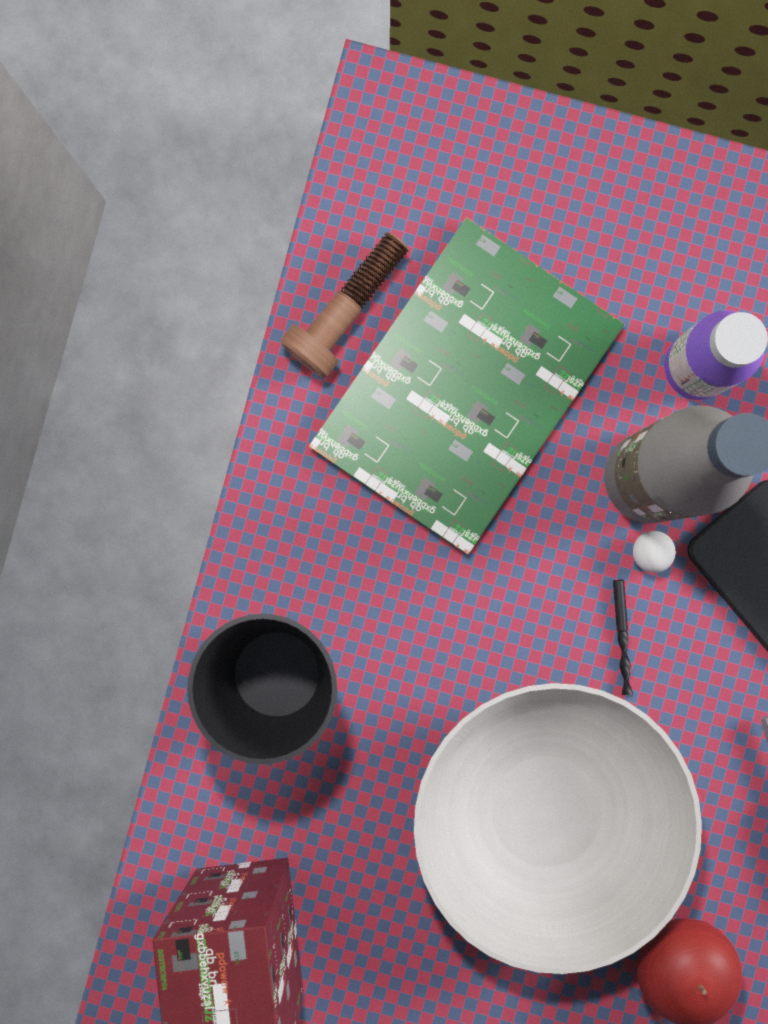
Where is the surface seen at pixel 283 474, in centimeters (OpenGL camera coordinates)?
(-6.5, 2.4, -86.2)

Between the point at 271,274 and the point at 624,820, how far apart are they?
0.946 meters

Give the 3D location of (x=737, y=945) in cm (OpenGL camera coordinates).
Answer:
(22.7, -27.8, -84.9)

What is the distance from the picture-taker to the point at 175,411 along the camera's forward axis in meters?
1.596

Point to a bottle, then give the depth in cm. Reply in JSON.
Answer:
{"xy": [715, 354], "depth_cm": 76.9}

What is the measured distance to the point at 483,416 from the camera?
852 millimetres

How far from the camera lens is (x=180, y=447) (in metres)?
1.594

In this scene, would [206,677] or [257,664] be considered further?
[257,664]

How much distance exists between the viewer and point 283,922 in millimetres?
777

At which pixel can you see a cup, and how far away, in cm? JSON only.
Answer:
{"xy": [262, 688], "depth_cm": 85.2}

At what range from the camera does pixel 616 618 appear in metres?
0.853

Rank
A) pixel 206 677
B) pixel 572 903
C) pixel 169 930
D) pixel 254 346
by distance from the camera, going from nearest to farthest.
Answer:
pixel 169 930, pixel 206 677, pixel 572 903, pixel 254 346

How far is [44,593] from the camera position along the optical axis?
158.7 cm

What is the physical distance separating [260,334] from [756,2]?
0.757 meters

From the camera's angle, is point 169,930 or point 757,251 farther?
point 757,251

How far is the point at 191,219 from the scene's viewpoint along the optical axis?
5.268ft

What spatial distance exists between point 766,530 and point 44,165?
856 millimetres

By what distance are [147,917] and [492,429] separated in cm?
38.4

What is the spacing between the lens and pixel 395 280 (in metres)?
0.867
